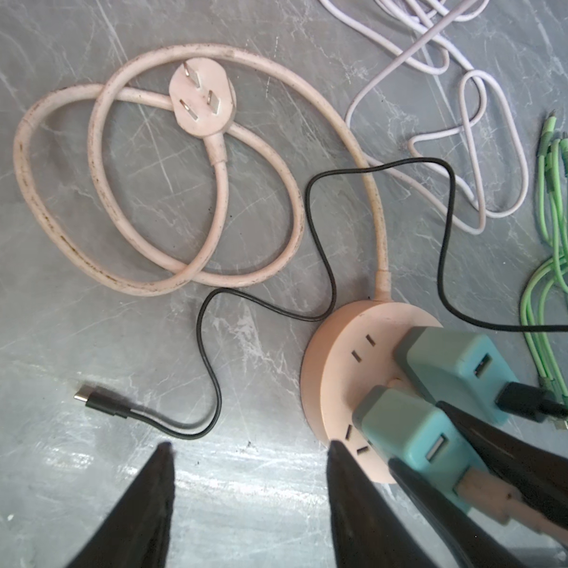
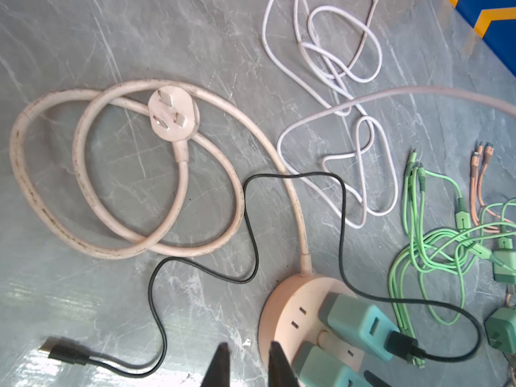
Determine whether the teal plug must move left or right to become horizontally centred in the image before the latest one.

left

